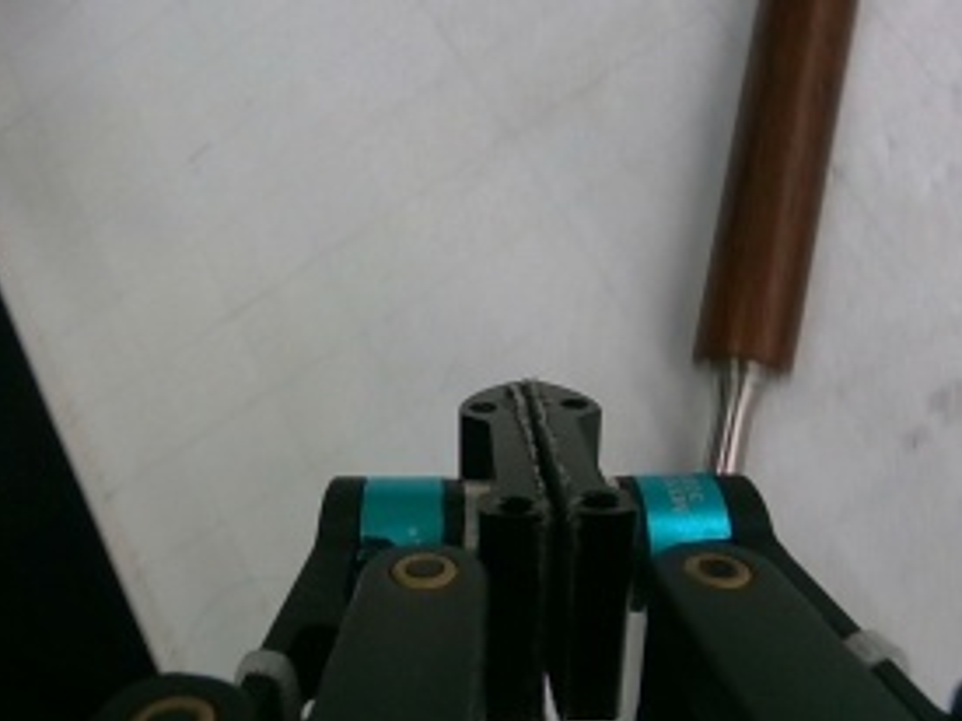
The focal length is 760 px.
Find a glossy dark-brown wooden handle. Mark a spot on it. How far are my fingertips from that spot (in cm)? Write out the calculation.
Where the fingertips would meet: pixel (503, 463), depth ≈ 11.2 cm
Glossy dark-brown wooden handle: pixel (785, 218), depth ≈ 13.4 cm
Forward = object depth − fingertip depth = 13.4 − 11.2 = 2.2 cm
Right of the fingertips ≈ 5.2 cm
Down from the fingertips ≈ -4.2 cm
Distance = √(forward² + right² + down²) = √(2.2² + 5.2² + (-4.2)²) = 7.0 cm
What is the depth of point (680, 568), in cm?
7.0
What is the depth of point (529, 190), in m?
0.159
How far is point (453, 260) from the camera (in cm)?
16.1
